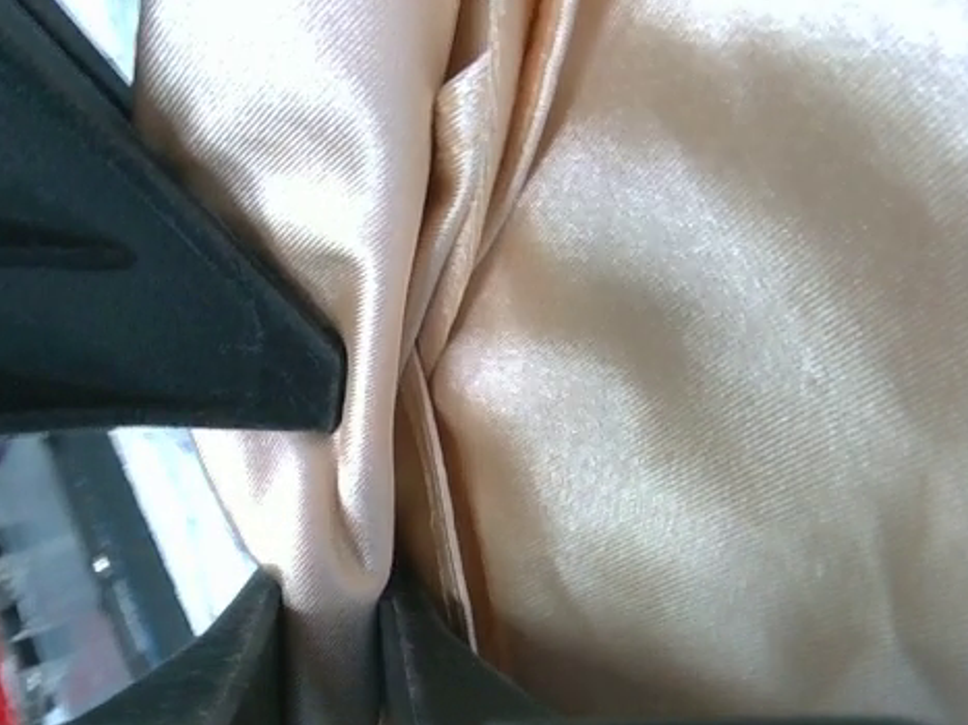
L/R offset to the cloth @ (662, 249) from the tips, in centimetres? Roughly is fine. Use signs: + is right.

4

